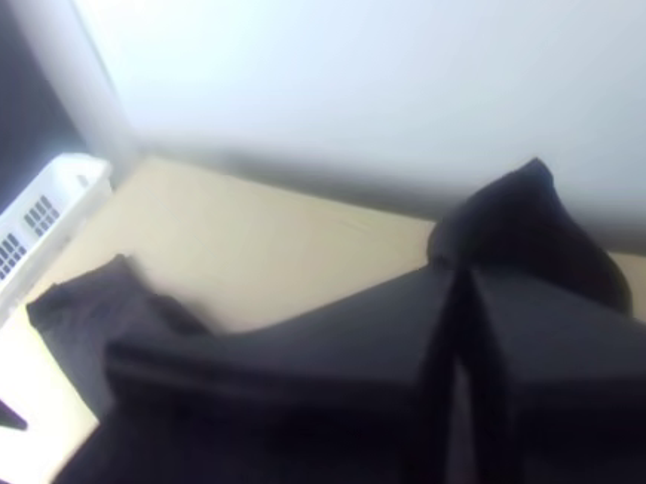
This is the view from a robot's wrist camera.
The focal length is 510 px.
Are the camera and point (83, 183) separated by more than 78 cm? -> yes
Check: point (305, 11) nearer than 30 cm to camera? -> no
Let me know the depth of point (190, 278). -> 62.0 cm
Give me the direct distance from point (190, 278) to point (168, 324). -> 8.2 cm
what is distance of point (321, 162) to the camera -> 78.8 cm
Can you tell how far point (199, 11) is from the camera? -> 69.7 cm
